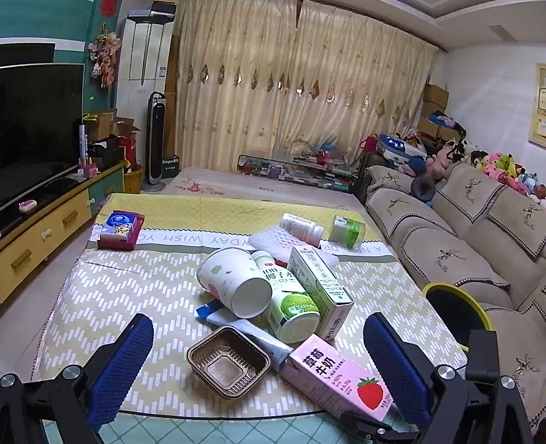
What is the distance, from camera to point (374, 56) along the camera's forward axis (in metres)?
2.408

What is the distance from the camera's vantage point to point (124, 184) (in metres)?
2.083

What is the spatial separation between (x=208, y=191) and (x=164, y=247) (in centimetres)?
171.0

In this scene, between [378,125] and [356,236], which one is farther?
[378,125]

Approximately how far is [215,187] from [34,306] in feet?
5.490

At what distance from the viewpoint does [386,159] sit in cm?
237.3

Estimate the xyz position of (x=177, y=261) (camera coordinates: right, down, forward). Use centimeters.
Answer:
(-15.5, 6.2, 39.9)

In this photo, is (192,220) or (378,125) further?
(378,125)

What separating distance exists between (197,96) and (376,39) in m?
2.191

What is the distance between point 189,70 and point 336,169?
199.9cm

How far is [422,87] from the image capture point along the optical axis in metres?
2.494

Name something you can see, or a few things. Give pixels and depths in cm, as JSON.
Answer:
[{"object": "counter", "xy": [139, 288], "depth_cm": 32.8}, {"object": "sofa", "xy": [469, 238], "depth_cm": 155.2}]

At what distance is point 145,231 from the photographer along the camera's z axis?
17.95 inches

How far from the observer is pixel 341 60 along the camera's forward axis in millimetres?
2480

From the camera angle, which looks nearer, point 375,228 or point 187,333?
point 187,333

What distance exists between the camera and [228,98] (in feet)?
8.883

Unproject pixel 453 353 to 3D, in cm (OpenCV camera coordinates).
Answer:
(30.3, 20.4, 31.3)

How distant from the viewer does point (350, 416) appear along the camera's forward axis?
0.636ft
